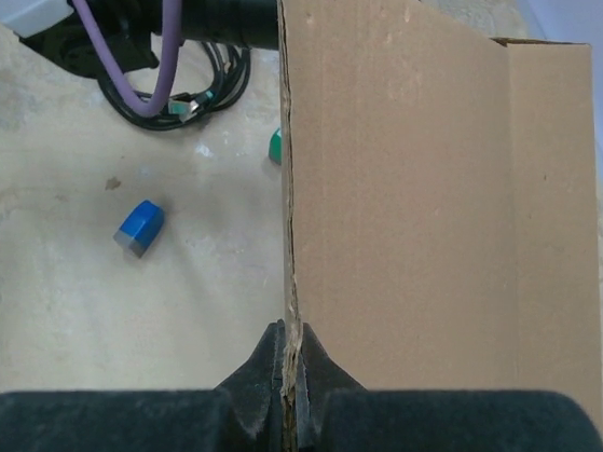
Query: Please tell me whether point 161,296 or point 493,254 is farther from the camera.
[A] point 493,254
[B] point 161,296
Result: B
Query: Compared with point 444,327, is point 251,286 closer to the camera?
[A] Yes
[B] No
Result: B
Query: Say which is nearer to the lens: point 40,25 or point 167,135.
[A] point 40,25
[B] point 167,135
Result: A
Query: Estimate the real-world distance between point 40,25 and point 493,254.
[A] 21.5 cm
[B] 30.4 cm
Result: B
